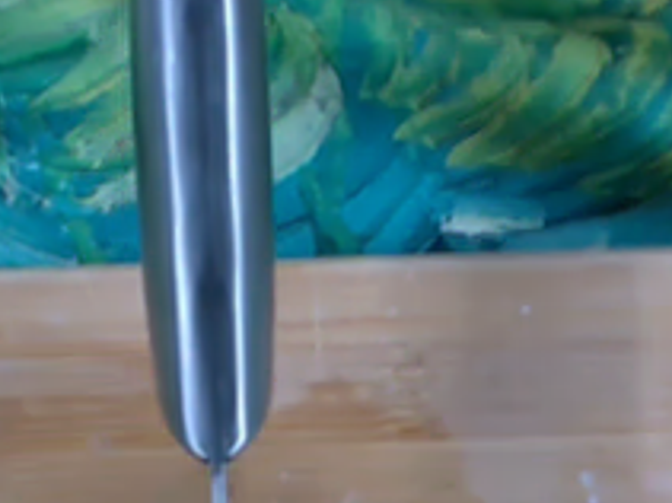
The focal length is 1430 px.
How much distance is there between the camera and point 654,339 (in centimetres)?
31.0

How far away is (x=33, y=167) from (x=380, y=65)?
0.07 metres

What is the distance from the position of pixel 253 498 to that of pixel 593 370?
0.221 ft

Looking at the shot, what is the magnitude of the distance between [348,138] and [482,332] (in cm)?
4.8

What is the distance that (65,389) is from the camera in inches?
11.89

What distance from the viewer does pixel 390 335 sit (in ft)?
1.01

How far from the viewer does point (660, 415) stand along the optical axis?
0.31 meters

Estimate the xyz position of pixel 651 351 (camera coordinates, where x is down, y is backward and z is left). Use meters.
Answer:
(0.018, -0.310, -0.057)

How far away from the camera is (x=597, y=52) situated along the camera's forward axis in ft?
1.06

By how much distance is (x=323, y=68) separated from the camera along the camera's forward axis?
32.2cm

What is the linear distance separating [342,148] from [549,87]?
4.2cm

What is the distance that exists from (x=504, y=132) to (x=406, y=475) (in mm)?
70

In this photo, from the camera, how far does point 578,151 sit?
324mm

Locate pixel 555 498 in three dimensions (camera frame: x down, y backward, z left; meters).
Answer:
(0.045, -0.306, -0.039)

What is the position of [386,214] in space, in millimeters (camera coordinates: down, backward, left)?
(-7, -326, -9)

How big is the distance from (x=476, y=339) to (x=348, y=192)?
41 mm

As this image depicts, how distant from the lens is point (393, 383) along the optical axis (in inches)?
12.04

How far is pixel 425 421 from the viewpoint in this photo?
30.5 cm
